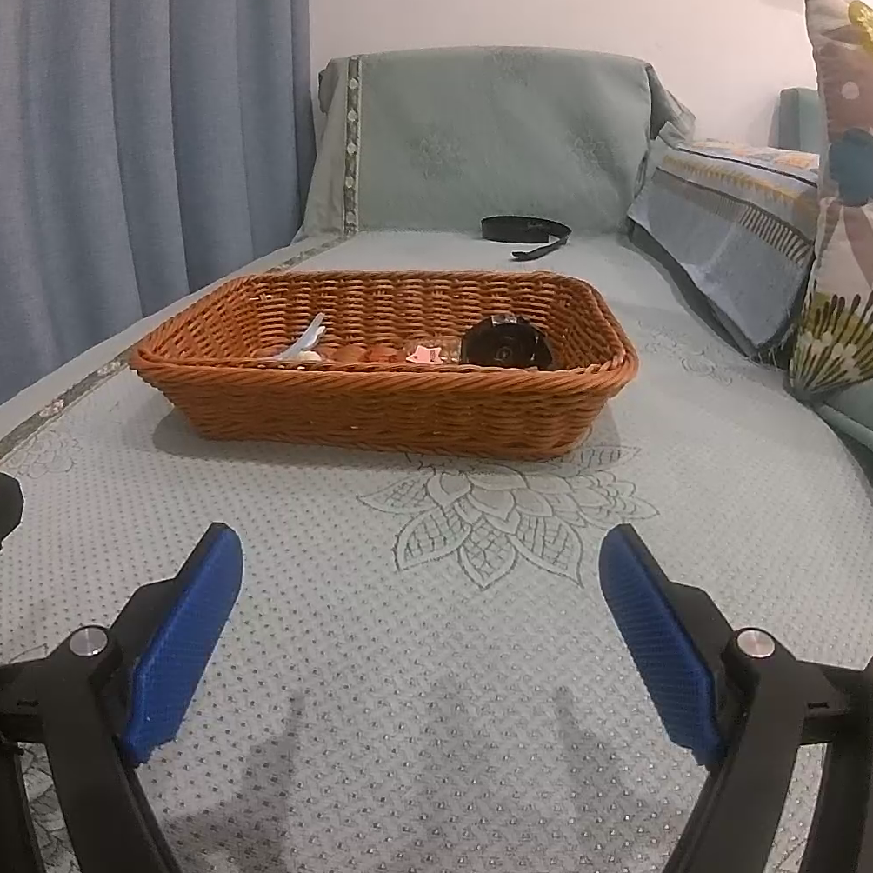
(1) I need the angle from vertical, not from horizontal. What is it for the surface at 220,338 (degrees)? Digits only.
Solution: 16
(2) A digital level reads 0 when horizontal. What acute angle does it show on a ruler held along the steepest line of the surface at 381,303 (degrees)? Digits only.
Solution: 66
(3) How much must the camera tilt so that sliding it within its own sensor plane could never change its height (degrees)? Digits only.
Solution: 60
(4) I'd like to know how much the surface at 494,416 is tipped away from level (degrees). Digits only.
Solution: 65
